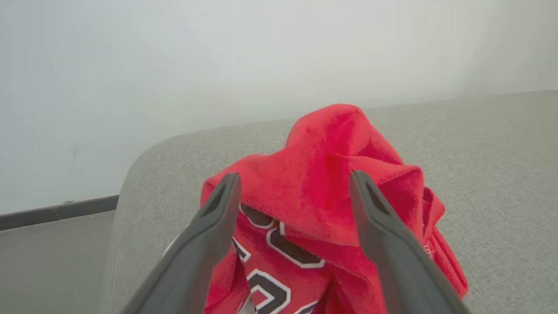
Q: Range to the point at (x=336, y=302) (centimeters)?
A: 13.7 centimetres
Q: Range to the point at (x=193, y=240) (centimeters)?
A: 7.8 centimetres
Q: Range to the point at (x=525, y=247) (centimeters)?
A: 26.2 centimetres
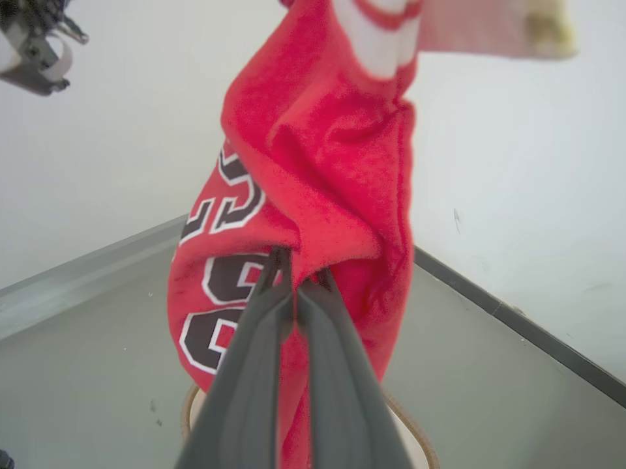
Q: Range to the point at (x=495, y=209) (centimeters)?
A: 68.9 centimetres
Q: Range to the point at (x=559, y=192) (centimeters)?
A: 59.9 centimetres
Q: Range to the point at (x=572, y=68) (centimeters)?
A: 53.3 centimetres
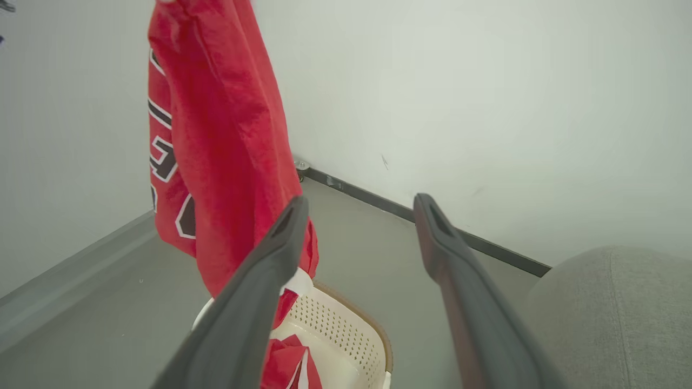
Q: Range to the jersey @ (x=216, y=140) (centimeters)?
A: 14.7 centimetres
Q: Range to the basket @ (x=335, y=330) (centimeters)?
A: 55.1 centimetres
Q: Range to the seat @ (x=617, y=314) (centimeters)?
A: 29.2 centimetres
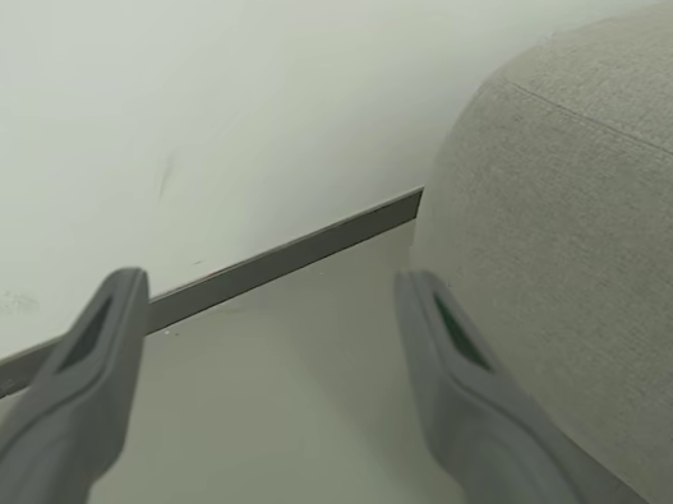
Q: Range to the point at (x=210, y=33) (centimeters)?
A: 57.6 centimetres
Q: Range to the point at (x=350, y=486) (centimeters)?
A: 58.8 centimetres
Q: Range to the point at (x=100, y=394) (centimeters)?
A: 7.9 centimetres
